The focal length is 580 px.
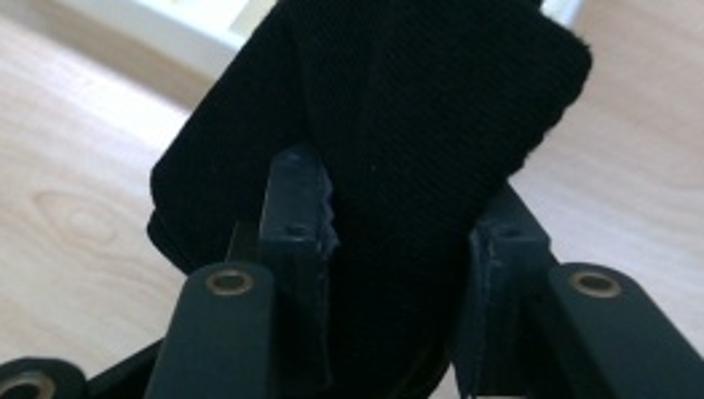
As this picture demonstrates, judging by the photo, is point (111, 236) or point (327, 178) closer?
point (327, 178)

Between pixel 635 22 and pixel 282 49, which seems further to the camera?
pixel 635 22

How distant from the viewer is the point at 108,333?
25.1cm

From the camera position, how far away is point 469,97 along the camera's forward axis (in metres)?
0.08

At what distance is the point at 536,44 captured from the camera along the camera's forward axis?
0.245ft

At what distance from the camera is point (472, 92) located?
0.256 ft

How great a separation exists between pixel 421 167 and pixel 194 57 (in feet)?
0.63

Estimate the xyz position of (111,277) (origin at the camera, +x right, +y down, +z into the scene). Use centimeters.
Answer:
(-10.7, 3.4, 25.7)

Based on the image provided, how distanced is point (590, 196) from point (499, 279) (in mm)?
199

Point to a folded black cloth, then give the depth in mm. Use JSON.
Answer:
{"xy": [402, 84], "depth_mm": 81}

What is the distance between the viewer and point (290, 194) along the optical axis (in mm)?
85

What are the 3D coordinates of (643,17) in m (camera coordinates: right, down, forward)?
(0.137, -0.086, 0.273)

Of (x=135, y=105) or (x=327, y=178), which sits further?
(x=135, y=105)

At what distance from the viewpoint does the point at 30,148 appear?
0.891ft

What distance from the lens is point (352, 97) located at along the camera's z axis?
0.09 metres

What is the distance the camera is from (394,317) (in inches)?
3.47

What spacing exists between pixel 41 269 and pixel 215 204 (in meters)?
0.18
